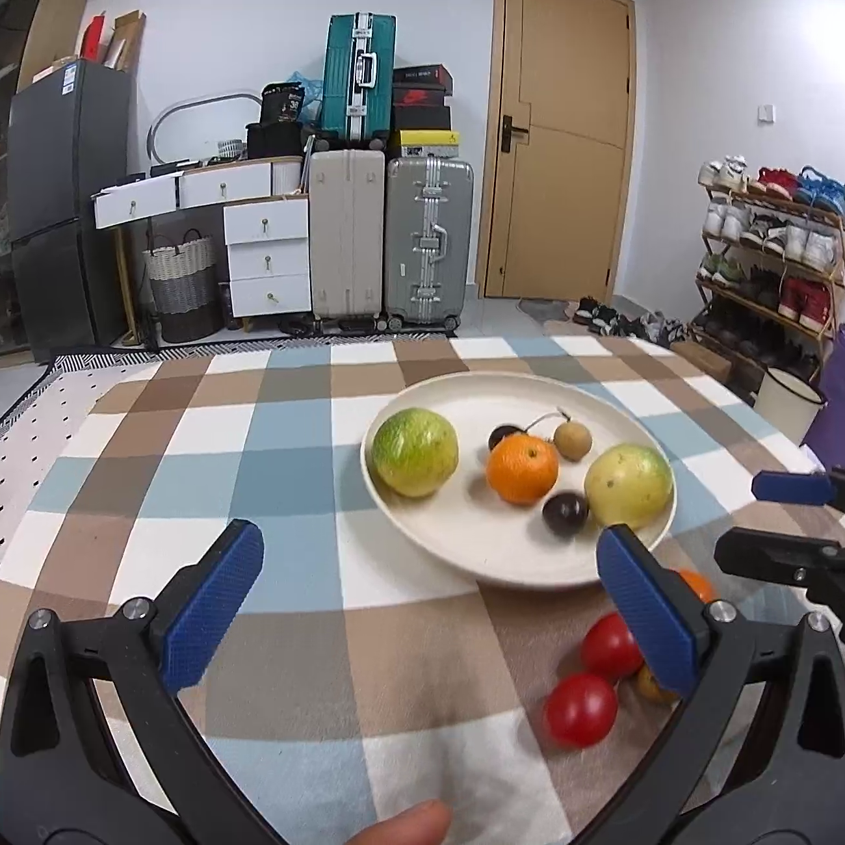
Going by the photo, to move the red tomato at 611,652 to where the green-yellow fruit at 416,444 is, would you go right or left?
left
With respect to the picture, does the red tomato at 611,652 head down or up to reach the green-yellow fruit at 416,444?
up
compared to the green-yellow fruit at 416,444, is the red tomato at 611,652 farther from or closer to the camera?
closer
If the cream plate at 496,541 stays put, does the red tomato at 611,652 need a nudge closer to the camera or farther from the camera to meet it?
farther
